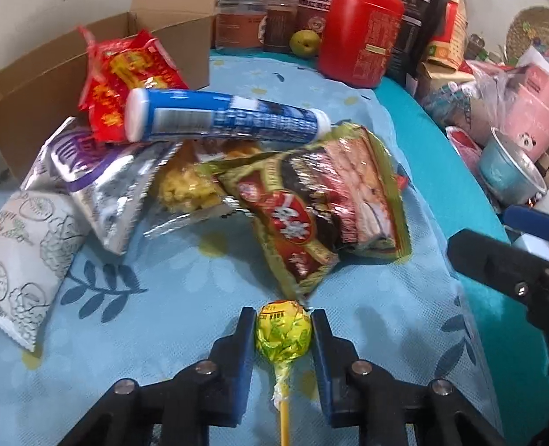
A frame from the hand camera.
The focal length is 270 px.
What's the camera depth reading for the silver-purple packet located at (105,178), in inches? 4.5 inches
Could you tell me how far apart the green-brown packet located at (325,208) and the red packet located at (128,80) really are, in inches? 5.7 inches
Camera-to-flowered blue cloth located at (149,300) range, in inches? 4.7 inches
Could you estimate how far the green-brown packet located at (325,208) is from the camera, in inches? 4.6 inches
Let me know the depth of the red packet located at (128,80). Measure in inches. 5.4 inches
How far is it from the flowered blue cloth located at (149,300) over to pixel (319,224), in inches? 3.6 inches
What is the distance between the camera and the blue-white tube located at (229,118), in inches? 5.4 inches
How far back from the lens is the lollipop located at (282,330), in inches? 3.9 inches
